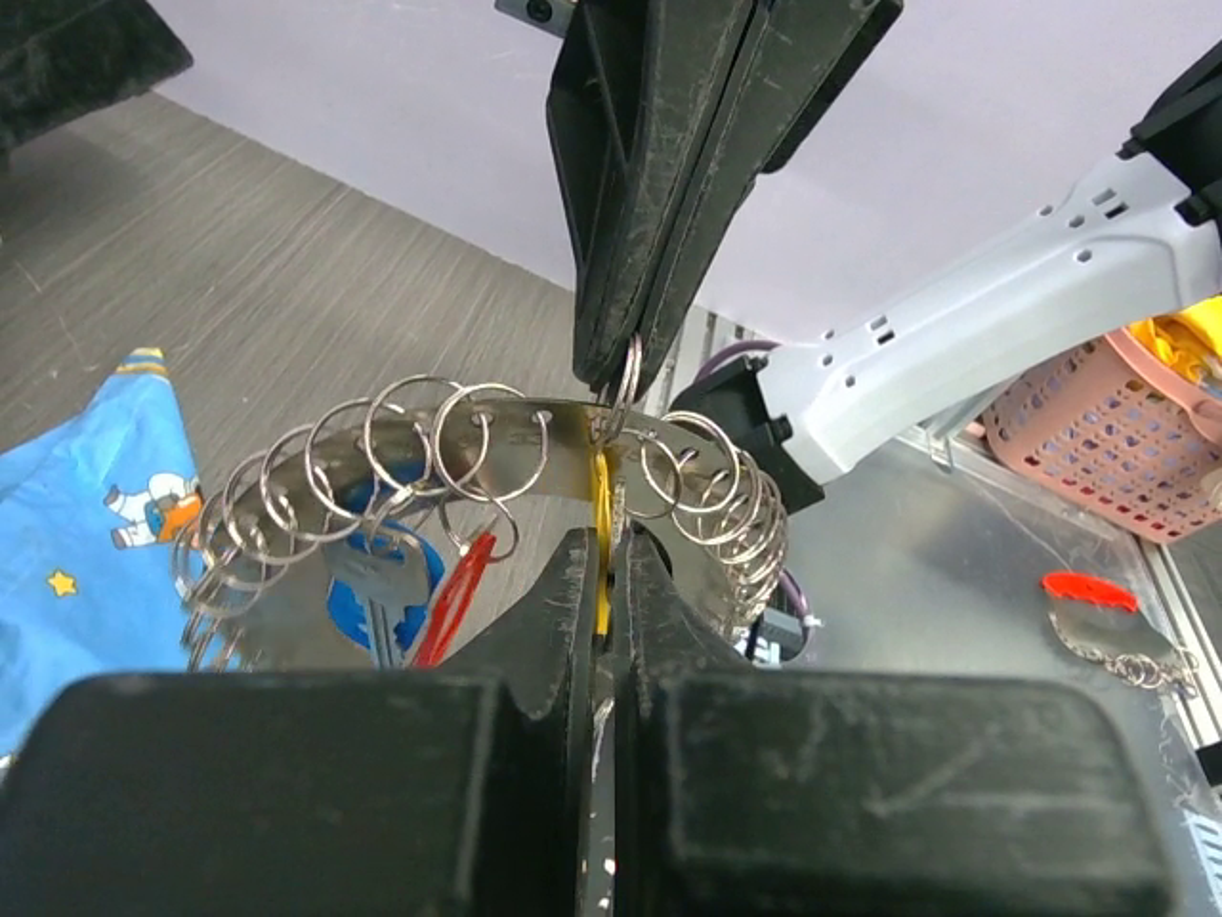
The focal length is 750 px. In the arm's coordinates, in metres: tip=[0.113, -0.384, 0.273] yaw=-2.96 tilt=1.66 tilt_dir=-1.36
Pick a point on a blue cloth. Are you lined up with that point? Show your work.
Blue cloth: at (100, 495)
Where the gripper would land if lowered straight down: (599, 546)
Gap right in the image ≈ -0.178 m
Gap up in the image ≈ 0.156 m
Image right, in the arm's axes = (cos(yaw), sin(yaw)) = (cos(-2.96), sin(-2.96)) = (-0.984, -0.181)
Image up, in the arm's axes = (-sin(yaw), cos(yaw)) = (0.181, -0.984)
Move = gap right × image right + gap up × image up = -0.178 × (-0.984, -0.181) + 0.156 × (0.181, -0.984) = (0.203, -0.121) m
Target = tip + move = (0.113, -0.384) + (0.203, -0.121) = (0.316, -0.505) m
Distance to move = √(0.203² + (-0.121)²) = 0.236 m
Lined up (within 0.02 m)? 0.236 ≥ 0.02, so no
